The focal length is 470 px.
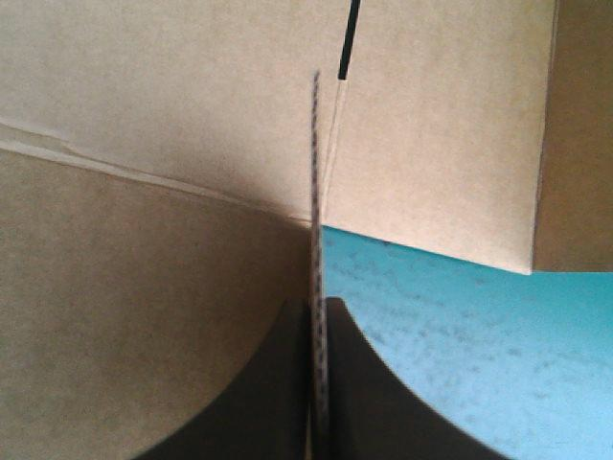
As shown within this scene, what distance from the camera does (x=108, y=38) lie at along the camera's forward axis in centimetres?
16.0

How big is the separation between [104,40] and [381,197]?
0.391ft

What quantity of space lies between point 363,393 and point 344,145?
13.1 cm

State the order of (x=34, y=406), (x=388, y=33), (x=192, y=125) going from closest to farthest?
(x=34, y=406) < (x=192, y=125) < (x=388, y=33)

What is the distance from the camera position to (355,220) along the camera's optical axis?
0.19 metres

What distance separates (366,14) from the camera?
20.5cm

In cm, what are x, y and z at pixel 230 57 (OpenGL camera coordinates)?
(-2.8, 5.6, -17.8)

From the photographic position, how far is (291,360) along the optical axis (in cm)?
8.8

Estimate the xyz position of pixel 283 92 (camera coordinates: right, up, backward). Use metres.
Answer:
(-0.009, 0.045, -0.185)

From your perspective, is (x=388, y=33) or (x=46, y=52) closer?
(x=46, y=52)

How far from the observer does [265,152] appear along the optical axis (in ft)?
0.59

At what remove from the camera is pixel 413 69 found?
214 mm

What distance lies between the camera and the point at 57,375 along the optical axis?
14.5cm

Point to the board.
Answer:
(316, 172)

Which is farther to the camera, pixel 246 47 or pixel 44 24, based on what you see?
pixel 246 47

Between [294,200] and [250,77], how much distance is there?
50 mm

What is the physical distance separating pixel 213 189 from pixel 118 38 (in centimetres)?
6.0

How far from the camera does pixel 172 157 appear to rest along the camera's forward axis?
165mm
